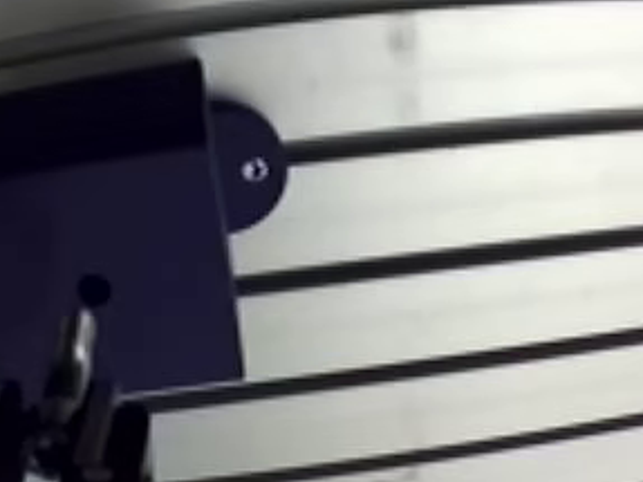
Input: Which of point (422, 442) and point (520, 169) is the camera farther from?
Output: Point (422, 442), by depth.
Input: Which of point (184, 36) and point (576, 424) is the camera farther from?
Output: Point (576, 424), by depth.
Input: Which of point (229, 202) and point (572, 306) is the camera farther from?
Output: Point (572, 306), by depth.
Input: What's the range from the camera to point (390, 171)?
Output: I'd say 0.299 metres.
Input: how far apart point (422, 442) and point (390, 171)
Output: Just about 0.130 metres.
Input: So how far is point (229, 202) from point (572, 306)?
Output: The distance is about 0.150 metres.
